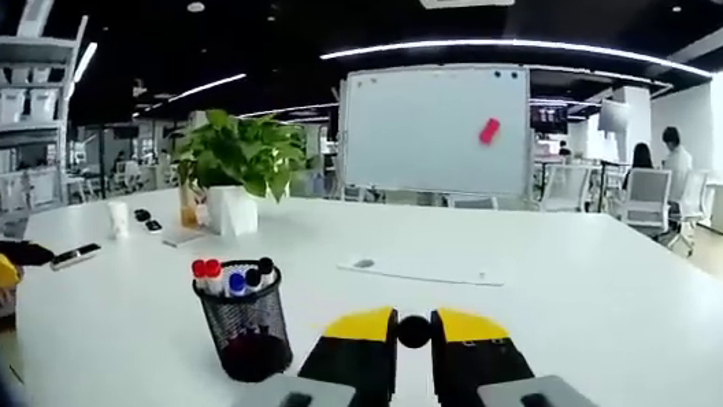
the whiteboard at x=414, y=122 width estimate (cm): 60.2
the pen holder at x=247, y=324 observed depth (cm): 19.8
